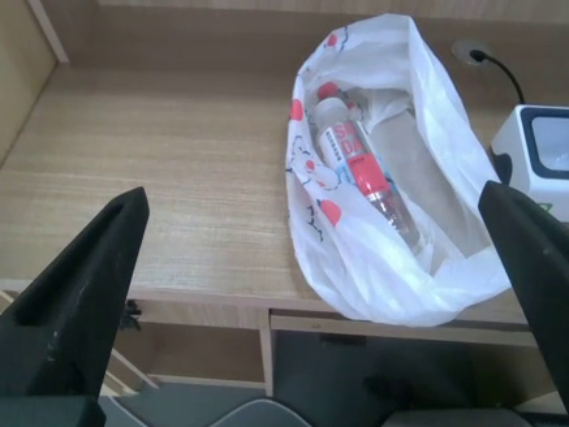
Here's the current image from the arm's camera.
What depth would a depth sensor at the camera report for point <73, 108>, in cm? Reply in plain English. About 54.0 centimeters from the camera.
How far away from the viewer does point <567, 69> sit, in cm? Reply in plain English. It's 63.3 centimeters away.
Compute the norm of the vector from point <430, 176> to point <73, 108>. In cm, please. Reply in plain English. Approximately 44.7 centimeters.
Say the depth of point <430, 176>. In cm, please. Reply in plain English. Roughly 48.9 centimeters from the viewpoint.
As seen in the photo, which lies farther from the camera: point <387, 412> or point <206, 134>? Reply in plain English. I'd go with point <387, 412>.
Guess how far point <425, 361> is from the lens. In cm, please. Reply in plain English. Looks like 108.8 centimeters.
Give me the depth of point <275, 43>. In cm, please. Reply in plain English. It's about 63.3 centimeters away.
